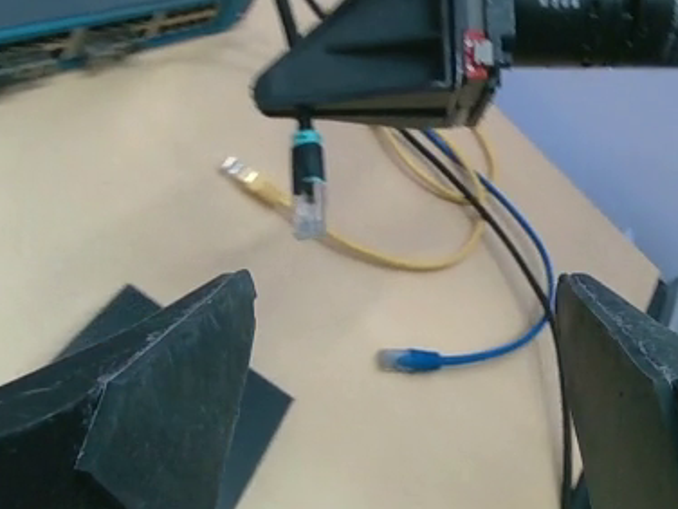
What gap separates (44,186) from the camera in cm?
39.1

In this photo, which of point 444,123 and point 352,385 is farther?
point 352,385

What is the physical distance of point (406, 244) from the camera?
519mm

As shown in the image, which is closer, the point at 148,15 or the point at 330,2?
the point at 148,15

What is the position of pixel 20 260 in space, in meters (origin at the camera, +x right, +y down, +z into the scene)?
(-0.151, 0.002, 0.360)

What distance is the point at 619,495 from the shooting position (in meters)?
0.096

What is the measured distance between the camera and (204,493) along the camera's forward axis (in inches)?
4.81

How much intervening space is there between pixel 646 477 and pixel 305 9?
2.059ft

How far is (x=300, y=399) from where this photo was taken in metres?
0.391

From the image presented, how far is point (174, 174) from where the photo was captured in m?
0.444

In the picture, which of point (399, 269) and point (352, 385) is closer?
point (352, 385)

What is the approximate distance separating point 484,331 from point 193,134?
0.793ft

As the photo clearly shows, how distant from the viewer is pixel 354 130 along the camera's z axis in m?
0.571

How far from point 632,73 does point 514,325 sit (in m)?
0.334

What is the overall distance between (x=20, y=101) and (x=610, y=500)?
1.323 feet

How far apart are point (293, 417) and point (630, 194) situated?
1.701 feet

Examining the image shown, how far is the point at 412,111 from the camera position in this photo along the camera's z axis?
0.284 meters

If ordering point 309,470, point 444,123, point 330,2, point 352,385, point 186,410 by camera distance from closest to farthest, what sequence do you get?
1. point 186,410
2. point 444,123
3. point 309,470
4. point 352,385
5. point 330,2

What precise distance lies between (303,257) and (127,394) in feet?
1.195

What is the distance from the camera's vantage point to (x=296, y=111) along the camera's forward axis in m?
0.280

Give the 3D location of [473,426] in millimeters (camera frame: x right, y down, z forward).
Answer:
(85, 108, 443)

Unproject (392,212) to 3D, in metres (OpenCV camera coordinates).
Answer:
(0.041, -0.032, 0.533)

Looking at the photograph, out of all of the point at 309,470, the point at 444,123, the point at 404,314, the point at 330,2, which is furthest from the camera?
the point at 330,2
